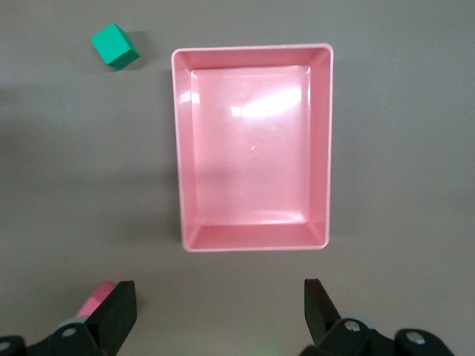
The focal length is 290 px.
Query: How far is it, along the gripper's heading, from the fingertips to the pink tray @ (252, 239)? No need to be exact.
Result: Around 13 inches
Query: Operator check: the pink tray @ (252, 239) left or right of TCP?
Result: Right
